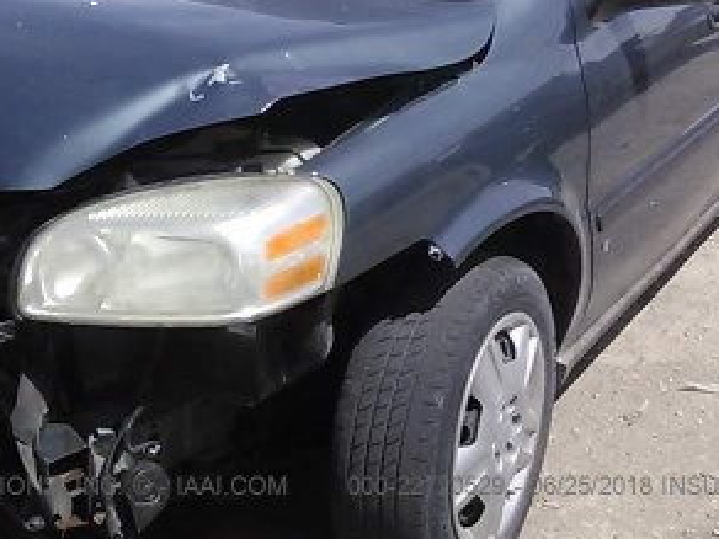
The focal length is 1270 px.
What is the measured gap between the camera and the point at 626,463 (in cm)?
375

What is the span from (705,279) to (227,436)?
299 cm

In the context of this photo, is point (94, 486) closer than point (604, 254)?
Yes

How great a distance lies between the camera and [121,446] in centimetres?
238

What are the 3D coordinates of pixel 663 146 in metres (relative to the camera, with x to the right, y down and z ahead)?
(0.91, -0.37, 3.81)

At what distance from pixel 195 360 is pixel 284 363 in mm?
171

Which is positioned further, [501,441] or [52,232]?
[501,441]

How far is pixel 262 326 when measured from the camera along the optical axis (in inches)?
93.7

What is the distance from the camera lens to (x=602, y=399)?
412cm

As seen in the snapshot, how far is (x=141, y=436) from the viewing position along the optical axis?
2422 millimetres

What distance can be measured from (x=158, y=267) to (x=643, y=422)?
213 cm

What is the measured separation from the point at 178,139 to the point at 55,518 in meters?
0.76

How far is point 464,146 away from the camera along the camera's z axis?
2.74m

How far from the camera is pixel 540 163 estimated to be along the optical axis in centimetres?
302

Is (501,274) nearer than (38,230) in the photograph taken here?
No

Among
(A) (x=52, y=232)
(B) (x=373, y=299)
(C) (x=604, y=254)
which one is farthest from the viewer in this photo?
(C) (x=604, y=254)

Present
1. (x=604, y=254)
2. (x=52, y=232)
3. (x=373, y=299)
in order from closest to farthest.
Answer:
1. (x=52, y=232)
2. (x=373, y=299)
3. (x=604, y=254)

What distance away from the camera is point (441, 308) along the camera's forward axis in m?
2.78

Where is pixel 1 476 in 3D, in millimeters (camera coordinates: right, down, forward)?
(-699, 402, 2487)

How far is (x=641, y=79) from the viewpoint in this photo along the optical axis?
3523 millimetres

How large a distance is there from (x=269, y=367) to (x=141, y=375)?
25 centimetres

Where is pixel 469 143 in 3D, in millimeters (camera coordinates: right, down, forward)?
(238, -274, 2759)

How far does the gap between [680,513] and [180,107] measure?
191 centimetres
